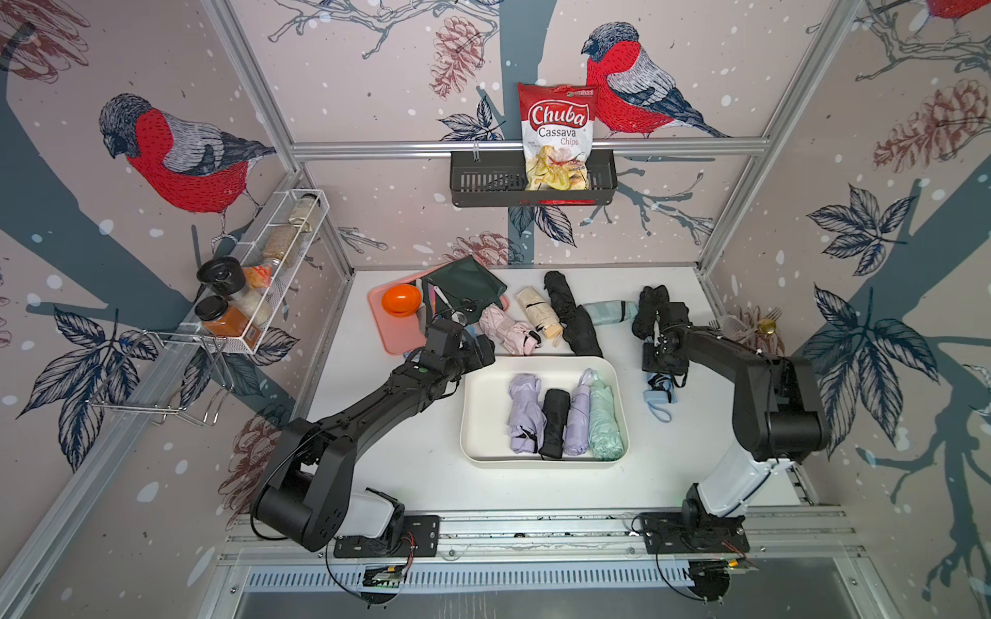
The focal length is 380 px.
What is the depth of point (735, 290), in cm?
112.2
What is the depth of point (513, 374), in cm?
96.7
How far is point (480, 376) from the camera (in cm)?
96.0
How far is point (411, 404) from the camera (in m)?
0.59
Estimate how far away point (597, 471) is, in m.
0.83
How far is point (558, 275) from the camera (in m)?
1.15
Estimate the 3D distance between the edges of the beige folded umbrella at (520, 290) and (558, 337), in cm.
18.3
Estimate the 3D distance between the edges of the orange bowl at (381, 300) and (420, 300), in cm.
10.8
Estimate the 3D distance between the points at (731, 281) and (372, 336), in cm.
107.9
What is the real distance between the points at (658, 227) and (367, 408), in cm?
102.3
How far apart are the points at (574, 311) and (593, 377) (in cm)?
20.5
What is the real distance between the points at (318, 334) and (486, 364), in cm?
61.7
